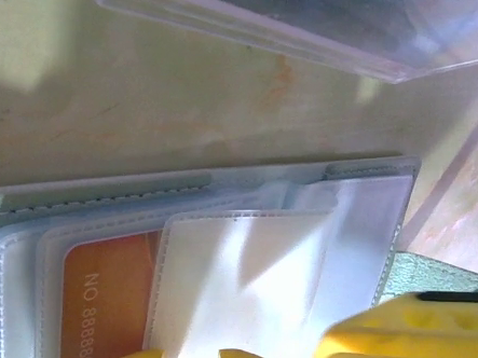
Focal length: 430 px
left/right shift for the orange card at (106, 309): 1.6cm to the left
